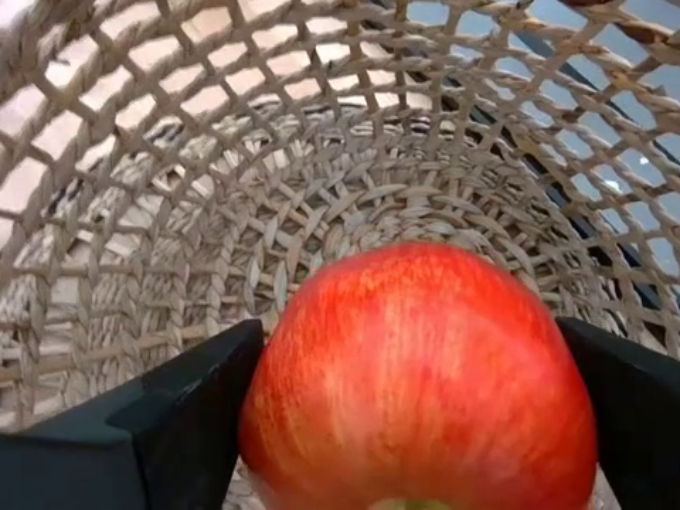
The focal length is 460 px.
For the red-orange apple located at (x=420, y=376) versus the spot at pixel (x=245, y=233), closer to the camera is the red-orange apple located at (x=420, y=376).
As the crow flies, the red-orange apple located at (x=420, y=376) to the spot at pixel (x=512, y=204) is 0.237 meters.
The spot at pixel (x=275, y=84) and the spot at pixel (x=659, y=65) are 0.178 meters apart.
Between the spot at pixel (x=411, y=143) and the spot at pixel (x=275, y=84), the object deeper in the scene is the spot at pixel (x=411, y=143).
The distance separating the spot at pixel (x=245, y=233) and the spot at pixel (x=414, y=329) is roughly 0.210 meters.
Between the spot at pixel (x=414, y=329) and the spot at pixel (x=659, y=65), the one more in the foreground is the spot at pixel (x=414, y=329).
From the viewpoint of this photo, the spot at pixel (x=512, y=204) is 0.284 meters away.
